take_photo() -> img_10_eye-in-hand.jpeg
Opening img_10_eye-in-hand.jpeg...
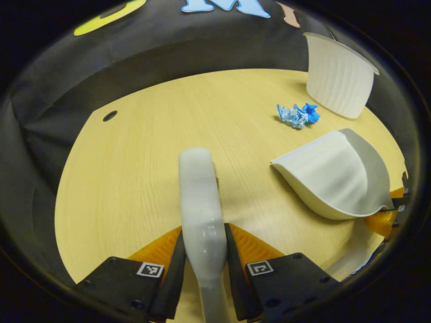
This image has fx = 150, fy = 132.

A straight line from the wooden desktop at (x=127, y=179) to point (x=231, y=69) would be 55.0 centimetres long.
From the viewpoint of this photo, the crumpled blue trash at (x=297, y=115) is 22.9 centimetres away.
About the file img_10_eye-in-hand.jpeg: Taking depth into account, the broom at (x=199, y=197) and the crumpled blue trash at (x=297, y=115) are 24.4 centimetres apart.
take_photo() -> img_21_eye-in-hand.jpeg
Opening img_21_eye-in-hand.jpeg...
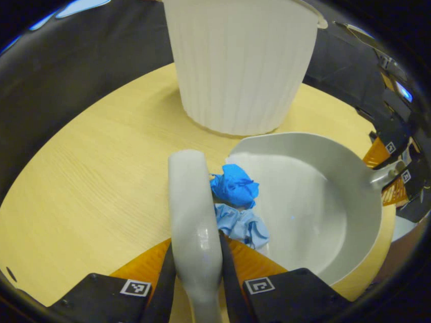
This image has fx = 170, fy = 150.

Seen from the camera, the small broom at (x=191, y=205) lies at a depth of 11.4 centimetres.
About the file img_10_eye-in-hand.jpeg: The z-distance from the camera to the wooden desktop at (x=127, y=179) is 20.1 centimetres.
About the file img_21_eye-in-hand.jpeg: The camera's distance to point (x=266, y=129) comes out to 23.1 centimetres.
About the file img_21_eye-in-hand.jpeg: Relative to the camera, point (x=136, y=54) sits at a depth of 31.8 centimetres.
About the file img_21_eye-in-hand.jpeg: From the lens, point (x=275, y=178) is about 19.3 centimetres away.
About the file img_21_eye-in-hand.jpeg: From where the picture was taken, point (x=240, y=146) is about 20.4 centimetres away.
